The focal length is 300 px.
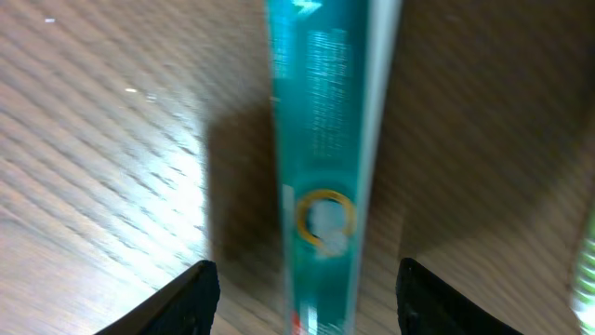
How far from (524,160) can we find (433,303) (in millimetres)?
55

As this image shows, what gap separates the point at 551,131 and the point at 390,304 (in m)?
0.069

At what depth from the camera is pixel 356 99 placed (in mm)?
68

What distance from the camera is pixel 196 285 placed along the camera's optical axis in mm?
80

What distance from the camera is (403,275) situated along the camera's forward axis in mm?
82

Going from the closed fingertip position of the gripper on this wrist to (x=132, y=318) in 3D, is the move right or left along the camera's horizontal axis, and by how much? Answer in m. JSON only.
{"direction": "left", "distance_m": 0.033}

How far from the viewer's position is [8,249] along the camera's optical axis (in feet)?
0.326

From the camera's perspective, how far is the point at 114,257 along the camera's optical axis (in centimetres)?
10.1

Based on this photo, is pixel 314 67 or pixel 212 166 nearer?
pixel 314 67

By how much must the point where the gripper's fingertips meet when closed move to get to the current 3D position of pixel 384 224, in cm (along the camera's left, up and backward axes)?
(-2.8, 1.6, -0.2)

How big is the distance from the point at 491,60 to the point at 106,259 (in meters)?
0.133

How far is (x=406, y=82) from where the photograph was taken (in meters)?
0.083

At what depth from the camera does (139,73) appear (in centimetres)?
8.2

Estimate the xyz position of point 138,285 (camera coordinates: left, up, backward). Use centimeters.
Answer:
(5.6, -4.1, -10.5)

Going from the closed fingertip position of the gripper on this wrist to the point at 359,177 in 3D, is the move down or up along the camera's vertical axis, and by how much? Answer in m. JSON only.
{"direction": "up", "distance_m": 0.032}

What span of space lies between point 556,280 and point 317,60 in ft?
0.373

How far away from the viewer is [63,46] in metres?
0.079

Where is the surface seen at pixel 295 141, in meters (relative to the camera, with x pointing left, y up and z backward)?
(0.001, 0.006, -0.072)

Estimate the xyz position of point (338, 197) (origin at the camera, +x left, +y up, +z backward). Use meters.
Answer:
(-0.009, -0.007, -0.074)

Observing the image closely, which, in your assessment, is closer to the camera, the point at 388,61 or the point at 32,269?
the point at 388,61

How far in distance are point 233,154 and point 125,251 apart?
2.03 inches

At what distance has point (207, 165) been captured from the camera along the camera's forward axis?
9.0cm

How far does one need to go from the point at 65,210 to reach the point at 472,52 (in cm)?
13.0

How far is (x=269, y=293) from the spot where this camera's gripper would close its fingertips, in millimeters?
18
